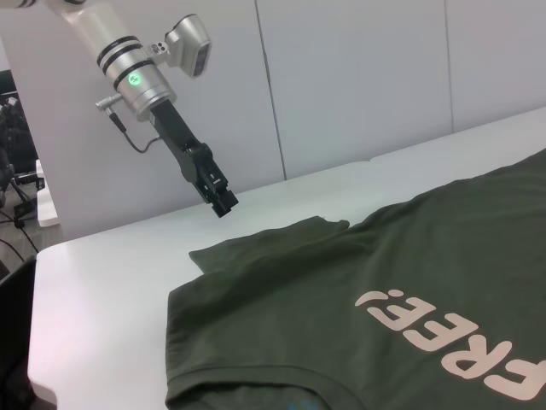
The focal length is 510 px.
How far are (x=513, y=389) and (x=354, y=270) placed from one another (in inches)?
8.51

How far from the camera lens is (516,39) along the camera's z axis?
3.515ft

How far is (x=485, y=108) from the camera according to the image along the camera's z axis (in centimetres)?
108.4

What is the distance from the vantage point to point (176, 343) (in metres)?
0.445

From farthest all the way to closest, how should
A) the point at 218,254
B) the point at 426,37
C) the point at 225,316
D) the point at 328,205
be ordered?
the point at 426,37, the point at 328,205, the point at 218,254, the point at 225,316

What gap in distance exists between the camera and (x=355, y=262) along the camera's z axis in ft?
1.795

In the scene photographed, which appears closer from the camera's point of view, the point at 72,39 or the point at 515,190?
the point at 515,190

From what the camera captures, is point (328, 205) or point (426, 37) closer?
point (328, 205)

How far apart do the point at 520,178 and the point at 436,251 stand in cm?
26.1

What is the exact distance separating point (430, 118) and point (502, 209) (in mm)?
459

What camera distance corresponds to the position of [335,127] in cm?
97.7

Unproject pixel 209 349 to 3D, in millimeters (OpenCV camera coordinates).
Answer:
(-57, 118, 430)

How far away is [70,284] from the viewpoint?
66.6cm

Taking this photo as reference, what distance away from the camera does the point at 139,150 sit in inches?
34.04

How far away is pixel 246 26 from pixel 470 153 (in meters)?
0.440

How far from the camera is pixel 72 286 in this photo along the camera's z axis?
656 millimetres

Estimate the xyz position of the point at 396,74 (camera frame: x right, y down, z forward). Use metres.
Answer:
(0.226, -0.253, 0.996)

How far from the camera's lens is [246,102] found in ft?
2.986

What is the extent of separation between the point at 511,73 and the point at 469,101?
0.113 meters

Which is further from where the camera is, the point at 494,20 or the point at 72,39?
the point at 494,20

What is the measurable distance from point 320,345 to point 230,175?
1.817 feet

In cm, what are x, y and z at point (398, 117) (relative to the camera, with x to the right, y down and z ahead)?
(23.6, -17.6, 101.9)

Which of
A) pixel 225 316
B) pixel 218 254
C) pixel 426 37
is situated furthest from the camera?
pixel 426 37
